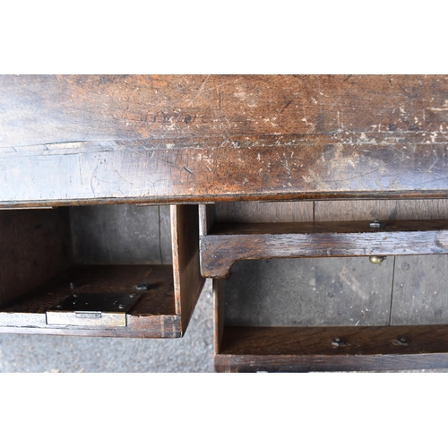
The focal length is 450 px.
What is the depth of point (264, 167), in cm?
38.3
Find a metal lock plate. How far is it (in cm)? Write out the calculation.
Location: (92, 310)
Opposite edges: (47, 314), (141, 296)
Size in the image = sqrt((141 - 47)^2 + (314 - 296)^2) = 96 px
Real size: about 9.3 cm
Depth = focal length * real size / size in the image = 450 * 9.3 / 96 = 43.6 cm
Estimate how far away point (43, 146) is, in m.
0.39
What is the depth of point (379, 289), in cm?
55.1
